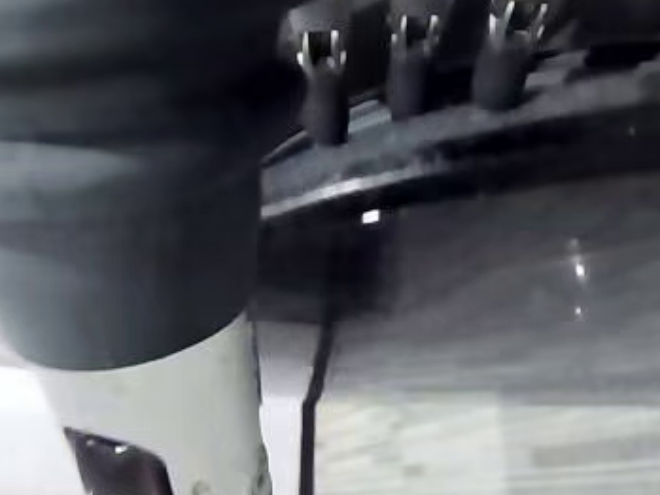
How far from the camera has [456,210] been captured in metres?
0.120

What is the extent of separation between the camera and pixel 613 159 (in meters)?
0.103

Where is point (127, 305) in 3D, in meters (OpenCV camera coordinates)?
(-0.020, 0.006, 0.058)

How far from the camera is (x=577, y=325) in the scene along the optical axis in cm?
15.6

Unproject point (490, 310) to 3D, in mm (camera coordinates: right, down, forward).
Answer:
(46, 18, 161)

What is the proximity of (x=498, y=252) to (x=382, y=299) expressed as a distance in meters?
0.041

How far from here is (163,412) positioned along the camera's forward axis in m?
0.067

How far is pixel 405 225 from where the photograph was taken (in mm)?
126

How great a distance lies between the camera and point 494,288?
0.150 m

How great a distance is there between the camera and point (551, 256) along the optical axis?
0.433 ft

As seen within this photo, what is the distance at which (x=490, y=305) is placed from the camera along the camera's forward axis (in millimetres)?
158

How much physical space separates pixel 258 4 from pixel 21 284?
0.034 meters

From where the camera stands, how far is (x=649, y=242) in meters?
0.120

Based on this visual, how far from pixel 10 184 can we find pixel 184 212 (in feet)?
0.045

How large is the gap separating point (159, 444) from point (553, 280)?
0.106 meters

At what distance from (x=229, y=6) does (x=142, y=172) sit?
0.015 m

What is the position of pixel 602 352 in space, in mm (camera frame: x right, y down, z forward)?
(81, 31, 165)
